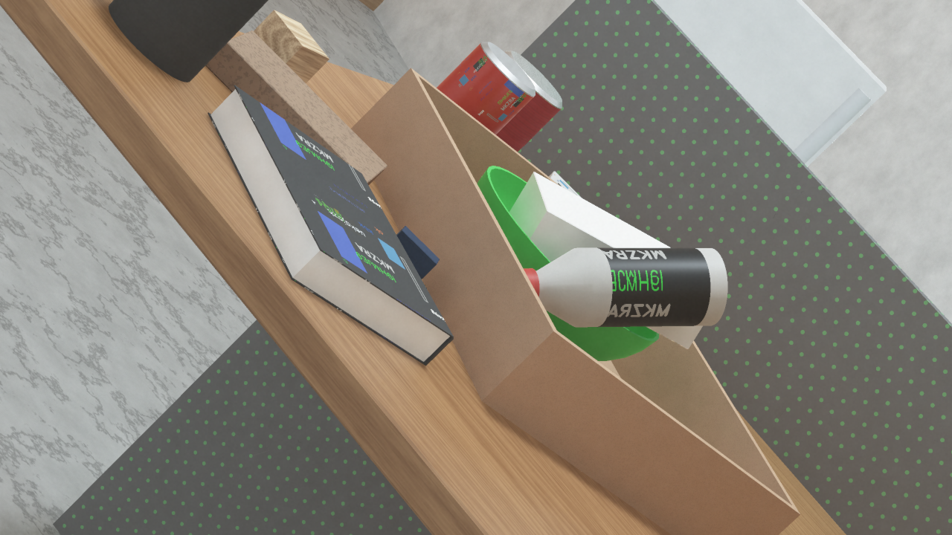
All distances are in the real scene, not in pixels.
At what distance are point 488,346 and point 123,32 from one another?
0.354 m

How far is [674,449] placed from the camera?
2.068 m

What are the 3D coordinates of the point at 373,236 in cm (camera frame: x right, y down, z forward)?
(-7.4, -2.2, 198.0)

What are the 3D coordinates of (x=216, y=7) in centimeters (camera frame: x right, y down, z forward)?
(-19.0, -19.0, 198.8)

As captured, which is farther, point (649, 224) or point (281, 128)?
point (649, 224)

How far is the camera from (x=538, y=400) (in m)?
2.005

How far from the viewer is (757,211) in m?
2.666

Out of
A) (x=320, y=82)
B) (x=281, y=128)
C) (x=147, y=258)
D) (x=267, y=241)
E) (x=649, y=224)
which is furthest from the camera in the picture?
(x=147, y=258)

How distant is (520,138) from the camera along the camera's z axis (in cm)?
250.0

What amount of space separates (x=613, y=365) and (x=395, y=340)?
49.3 centimetres

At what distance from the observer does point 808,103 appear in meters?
4.318

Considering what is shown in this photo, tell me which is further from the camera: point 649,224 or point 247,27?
point 247,27

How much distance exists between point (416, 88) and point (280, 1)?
3454 millimetres

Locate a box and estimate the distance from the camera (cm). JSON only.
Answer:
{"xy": [291, 99], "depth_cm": 211.6}

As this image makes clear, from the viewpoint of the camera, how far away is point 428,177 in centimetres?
218.9

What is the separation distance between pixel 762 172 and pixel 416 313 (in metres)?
0.828

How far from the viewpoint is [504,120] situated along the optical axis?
7.775ft

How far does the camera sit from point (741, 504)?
211.9cm
